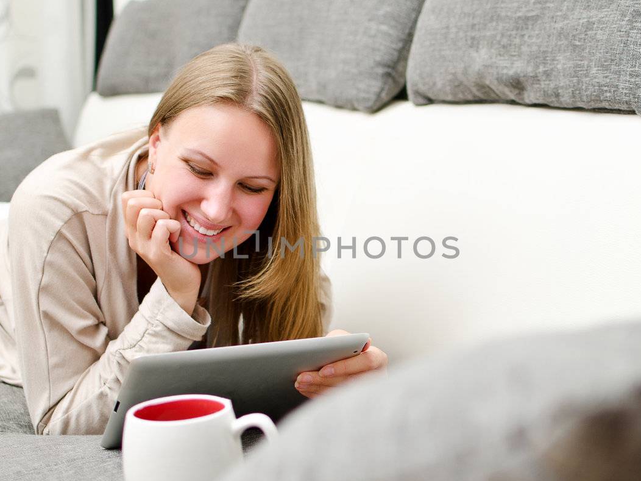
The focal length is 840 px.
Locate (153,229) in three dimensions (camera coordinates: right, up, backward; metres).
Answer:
(-0.23, 0.02, -1.15)

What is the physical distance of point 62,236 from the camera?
1.17m

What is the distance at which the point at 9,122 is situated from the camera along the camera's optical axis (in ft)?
8.29

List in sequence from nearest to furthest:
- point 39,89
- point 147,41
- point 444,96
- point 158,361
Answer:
1. point 158,361
2. point 444,96
3. point 147,41
4. point 39,89

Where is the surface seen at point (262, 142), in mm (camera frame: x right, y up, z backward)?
(-83, 139, -1195)

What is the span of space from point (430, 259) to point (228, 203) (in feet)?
1.30

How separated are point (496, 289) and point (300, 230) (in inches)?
12.5

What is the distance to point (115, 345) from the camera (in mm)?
1146

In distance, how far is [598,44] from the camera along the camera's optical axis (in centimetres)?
126

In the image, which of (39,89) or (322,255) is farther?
(39,89)

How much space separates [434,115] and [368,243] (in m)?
0.27

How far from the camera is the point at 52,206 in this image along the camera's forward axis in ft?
3.87

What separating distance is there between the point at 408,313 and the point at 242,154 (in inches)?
16.9

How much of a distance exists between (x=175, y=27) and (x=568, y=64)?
1.47 metres

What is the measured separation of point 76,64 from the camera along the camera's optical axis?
128 inches

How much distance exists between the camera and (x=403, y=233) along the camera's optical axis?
1.47 meters

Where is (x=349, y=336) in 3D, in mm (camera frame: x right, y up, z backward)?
(34, -114, -993)

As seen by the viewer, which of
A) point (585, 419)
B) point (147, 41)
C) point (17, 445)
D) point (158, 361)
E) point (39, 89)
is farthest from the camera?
point (39, 89)

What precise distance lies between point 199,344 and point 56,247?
0.34m

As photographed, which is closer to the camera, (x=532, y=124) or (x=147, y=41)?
(x=532, y=124)

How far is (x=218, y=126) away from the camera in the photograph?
45.9 inches

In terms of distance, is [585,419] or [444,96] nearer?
[585,419]

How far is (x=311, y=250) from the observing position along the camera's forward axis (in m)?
1.35
